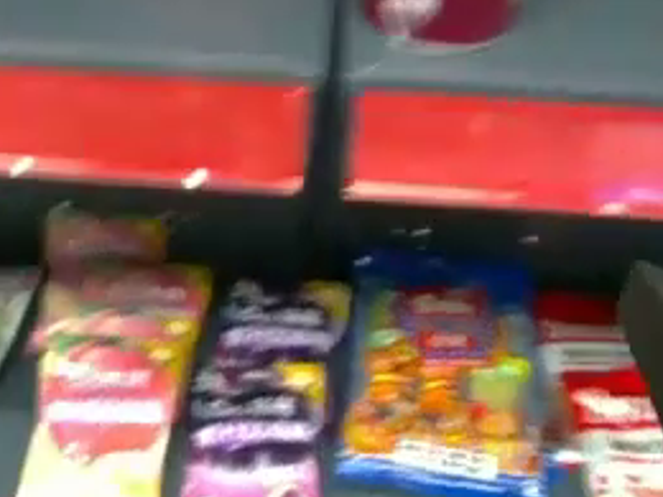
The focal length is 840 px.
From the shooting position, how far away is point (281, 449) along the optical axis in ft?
2.105

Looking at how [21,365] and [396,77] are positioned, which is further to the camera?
[21,365]

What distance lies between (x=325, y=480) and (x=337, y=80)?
40.0cm

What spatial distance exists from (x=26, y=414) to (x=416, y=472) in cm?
32.3

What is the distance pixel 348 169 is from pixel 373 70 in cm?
3.7

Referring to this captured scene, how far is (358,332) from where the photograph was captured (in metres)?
0.707

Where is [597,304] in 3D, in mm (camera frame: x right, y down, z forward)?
(245, 55, 796)

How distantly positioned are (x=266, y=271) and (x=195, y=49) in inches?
18.95

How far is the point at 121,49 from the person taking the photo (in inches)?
12.36

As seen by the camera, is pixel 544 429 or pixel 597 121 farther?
pixel 544 429

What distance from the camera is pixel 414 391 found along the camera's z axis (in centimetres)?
67.4

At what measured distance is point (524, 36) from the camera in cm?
33.7

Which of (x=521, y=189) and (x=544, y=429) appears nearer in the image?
(x=521, y=189)

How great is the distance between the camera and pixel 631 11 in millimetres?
357

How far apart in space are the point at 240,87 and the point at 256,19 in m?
0.045

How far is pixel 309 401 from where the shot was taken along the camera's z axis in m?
0.677

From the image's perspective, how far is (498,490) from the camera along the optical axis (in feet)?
2.054

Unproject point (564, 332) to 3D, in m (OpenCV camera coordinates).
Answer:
(0.206, 0.077, 0.760)

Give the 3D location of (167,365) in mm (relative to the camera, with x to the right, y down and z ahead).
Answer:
(-134, 96, 660)

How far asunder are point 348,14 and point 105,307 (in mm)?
441

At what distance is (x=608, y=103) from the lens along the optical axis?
0.308 metres
